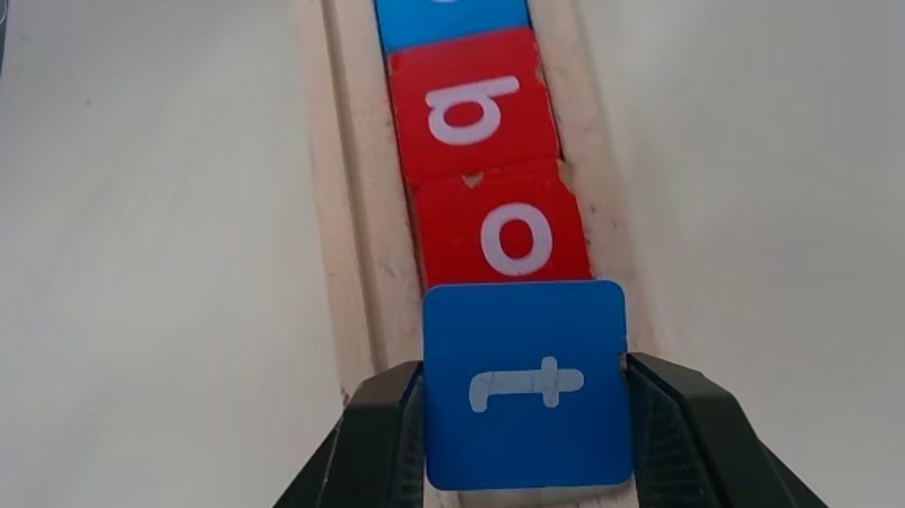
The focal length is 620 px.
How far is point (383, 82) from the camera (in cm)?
13.4
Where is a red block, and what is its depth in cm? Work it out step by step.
Position in the image: (469, 98)
Endpoints: (398, 120), (546, 91)
Span in pixels = √((546 − 398)² + (120 − 91)²) = 151 px
Actual span ≈ 3.1 cm
Depth = focal length × actual span ÷ span in pixels = 620 × 3.1 ÷ 151 = 12.7 cm
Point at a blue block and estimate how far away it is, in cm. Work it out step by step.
Position in the image: (526, 398)
Endpoints: (523, 283), (530, 486)
Span in pixels = √((530 − 523)² + (486 − 283)²) = 203 px
Actual span ≈ 3.1 cm
Depth = focal length × actual span ÷ span in pixels = 620 × 3.1 ÷ 203 = 9.5 cm
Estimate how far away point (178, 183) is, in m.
0.14
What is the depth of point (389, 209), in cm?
12.8
